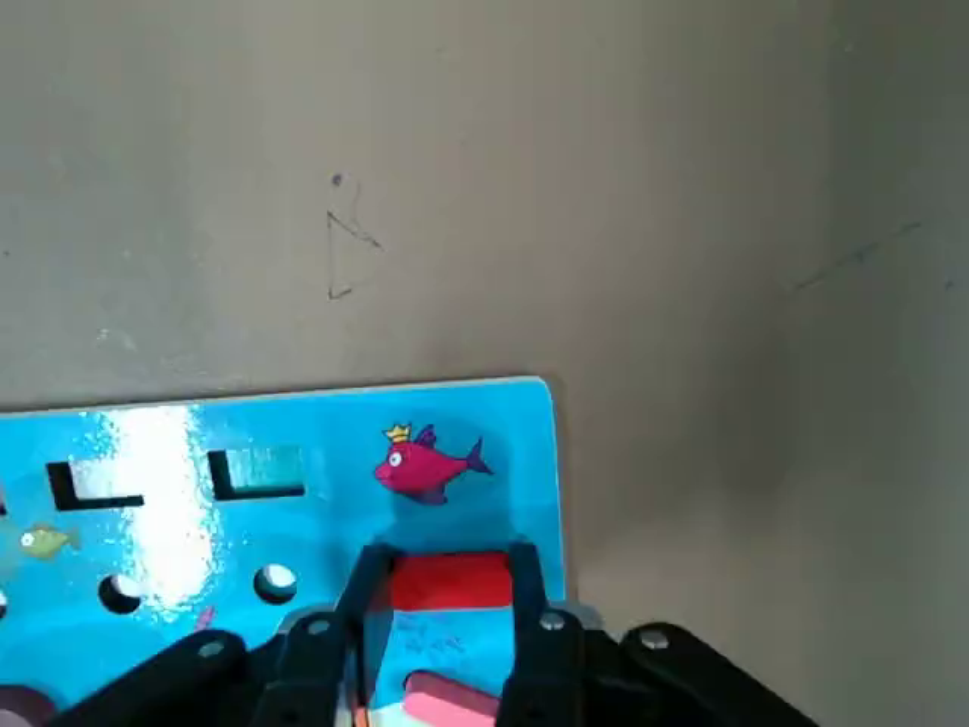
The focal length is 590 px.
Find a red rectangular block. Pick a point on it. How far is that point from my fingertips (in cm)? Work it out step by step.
Where the fingertips would meet: at (454, 571), depth ≈ 15.6 cm
Red rectangular block: at (456, 582), depth ≈ 15.4 cm
Ahead = object depth - fingertip depth = 15.4 - 15.6 = -0.2 cm
Right of the fingertips ≈ 0.1 cm
Down from the fingertips ≈ 0.2 cm
Total distance = sqrt(ahead^2 + right^2 + down^2) = sqrt((-0.2)^2 + 0.1^2 + 0.2^2) = 0.3 cm
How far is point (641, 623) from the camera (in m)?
0.168
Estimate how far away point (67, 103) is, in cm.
14.5
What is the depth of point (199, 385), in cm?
15.8
